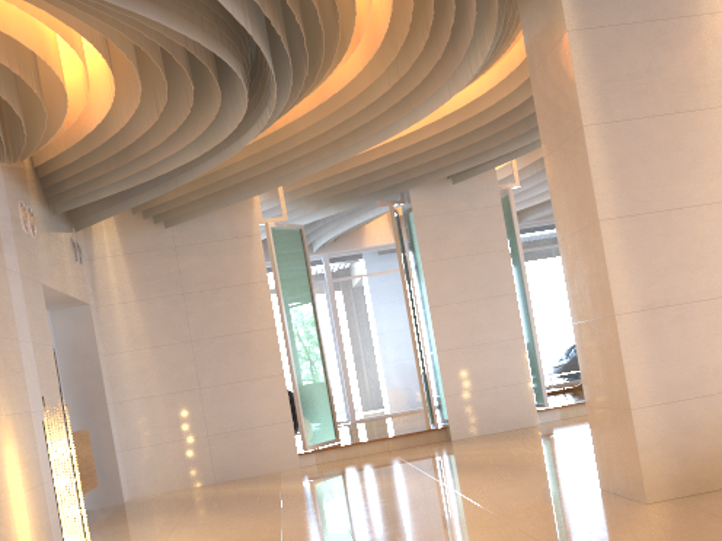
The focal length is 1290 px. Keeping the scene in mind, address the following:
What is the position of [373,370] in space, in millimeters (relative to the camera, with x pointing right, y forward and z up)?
(246, 25393, -1954)

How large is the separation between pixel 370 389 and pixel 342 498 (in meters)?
13.0

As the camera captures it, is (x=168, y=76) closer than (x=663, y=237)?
No

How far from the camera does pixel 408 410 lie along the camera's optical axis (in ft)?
83.0

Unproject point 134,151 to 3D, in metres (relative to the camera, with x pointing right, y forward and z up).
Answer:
(-2.25, 13.51, 1.18)

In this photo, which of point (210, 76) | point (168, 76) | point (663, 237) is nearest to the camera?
point (663, 237)

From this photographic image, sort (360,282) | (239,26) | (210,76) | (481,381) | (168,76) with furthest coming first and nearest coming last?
(360,282), (481,381), (168,76), (210,76), (239,26)

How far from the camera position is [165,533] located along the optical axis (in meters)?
12.1

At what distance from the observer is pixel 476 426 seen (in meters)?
17.7

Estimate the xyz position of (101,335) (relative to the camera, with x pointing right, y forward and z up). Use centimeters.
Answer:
(-343, 1779, -88)

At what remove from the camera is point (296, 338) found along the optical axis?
719 inches

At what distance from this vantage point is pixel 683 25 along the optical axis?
8.45 m

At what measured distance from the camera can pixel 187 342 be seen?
1787cm

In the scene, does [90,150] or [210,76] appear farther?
[90,150]

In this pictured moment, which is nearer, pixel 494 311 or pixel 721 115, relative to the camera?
pixel 721 115

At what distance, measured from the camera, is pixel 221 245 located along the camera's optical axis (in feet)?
59.1

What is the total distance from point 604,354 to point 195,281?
1008 centimetres

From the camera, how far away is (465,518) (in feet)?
30.0

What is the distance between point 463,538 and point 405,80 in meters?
5.44

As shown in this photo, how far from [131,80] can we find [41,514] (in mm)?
3918

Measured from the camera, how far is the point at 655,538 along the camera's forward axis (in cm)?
680

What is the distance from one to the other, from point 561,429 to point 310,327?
4.24m

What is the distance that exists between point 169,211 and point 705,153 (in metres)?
10.4
